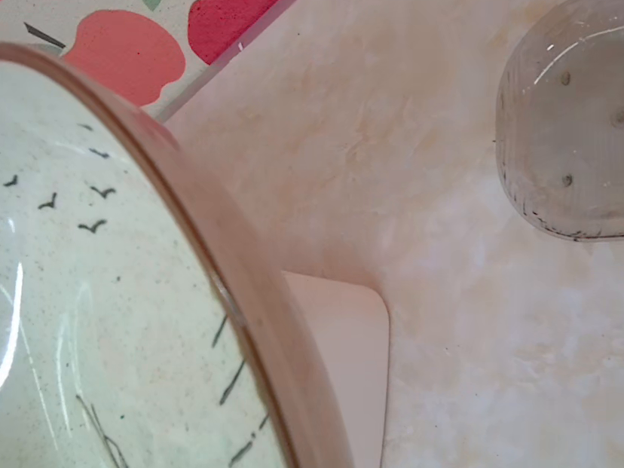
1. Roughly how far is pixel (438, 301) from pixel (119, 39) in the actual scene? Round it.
48 cm
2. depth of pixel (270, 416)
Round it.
7 cm
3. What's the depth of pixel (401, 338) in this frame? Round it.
39 cm
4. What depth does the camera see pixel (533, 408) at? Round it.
31 cm
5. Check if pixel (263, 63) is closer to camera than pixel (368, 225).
no
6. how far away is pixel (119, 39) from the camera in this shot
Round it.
62 cm
